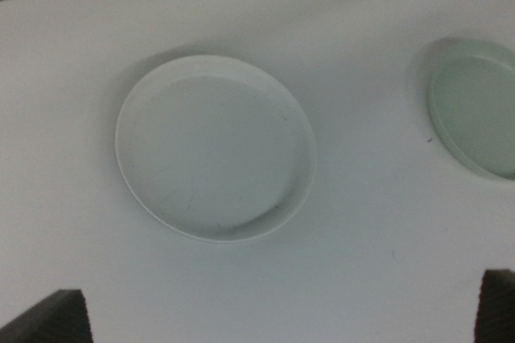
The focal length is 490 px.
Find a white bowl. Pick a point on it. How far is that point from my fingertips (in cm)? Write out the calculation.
Where the fingertips would meet: at (282, 316), depth ≈ 11.9 cm
White bowl: at (215, 148), depth ≈ 47.4 cm
Forward = object depth - fingertip depth = 47.4 - 11.9 = 35.5 cm
Right of the fingertips ≈ -5.4 cm
Down from the fingertips ≈ -7.7 cm
Straight-line distance = √(forward² + right² + down²) = √(35.5² + (-5.4)² + (-7.7)²) = 36.7 cm
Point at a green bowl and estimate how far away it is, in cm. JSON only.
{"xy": [495, 110], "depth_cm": 59.8}
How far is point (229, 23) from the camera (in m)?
0.530
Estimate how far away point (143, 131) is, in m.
0.459
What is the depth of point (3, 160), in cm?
41.5
